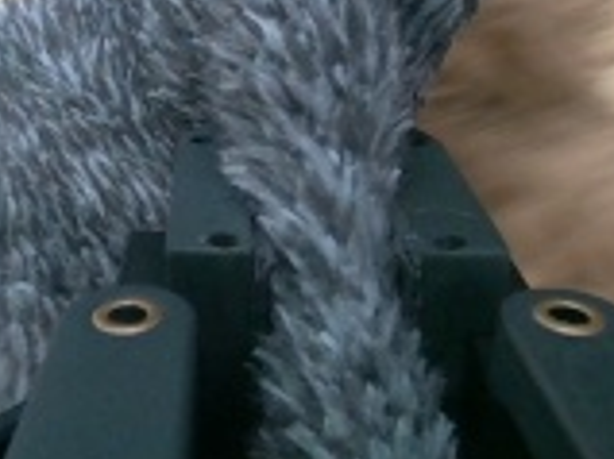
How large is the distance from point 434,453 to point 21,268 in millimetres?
75

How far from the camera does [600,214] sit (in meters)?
0.269

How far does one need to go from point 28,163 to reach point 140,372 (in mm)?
82

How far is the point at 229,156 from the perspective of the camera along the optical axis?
9.8 centimetres

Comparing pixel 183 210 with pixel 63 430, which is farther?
pixel 183 210

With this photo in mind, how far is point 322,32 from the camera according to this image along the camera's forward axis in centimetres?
9.8

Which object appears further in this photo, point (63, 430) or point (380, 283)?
point (380, 283)

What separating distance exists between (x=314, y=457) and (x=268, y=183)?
3.0 cm

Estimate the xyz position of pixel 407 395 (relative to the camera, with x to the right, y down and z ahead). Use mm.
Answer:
(9, 15, 78)

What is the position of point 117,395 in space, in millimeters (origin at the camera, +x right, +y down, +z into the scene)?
(-15, 13, 65)

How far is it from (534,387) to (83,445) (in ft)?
0.116

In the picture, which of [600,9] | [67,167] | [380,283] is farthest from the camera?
[600,9]

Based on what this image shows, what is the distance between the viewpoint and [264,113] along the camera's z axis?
3.78 inches

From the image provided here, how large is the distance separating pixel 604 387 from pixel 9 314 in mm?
84

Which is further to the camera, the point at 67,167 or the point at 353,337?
the point at 67,167

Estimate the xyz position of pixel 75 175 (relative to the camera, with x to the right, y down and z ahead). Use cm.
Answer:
(-3.9, -0.9, 13.8)

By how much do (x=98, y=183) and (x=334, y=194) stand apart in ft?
0.201

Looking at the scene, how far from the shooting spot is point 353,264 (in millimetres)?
84

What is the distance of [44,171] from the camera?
0.139 metres

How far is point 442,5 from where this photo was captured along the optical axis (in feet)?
0.390

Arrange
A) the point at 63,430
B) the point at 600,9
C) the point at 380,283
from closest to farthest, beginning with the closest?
the point at 63,430 < the point at 380,283 < the point at 600,9

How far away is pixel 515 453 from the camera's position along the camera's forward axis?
7.2 cm

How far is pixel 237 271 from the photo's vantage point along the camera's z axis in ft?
0.271
